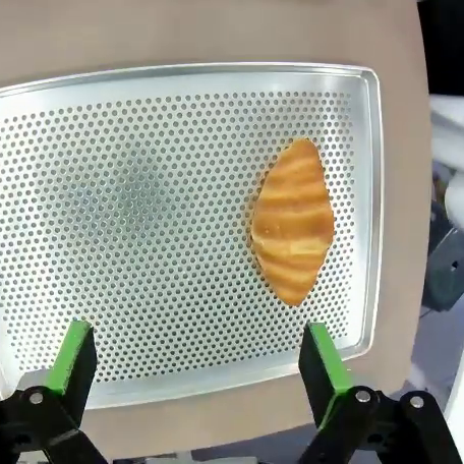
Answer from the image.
**To grasp the croissant, what opening width is needed?**
approx. 7.1 centimetres

**What depth would a depth sensor at the camera report for the croissant?**
approx. 28.6 centimetres

**what's the real distance the croissant @ (293, 223) to the tray @ (106, 210)**
approx. 15.4 centimetres

**Please, the length of the croissant?**
approx. 14.4 centimetres

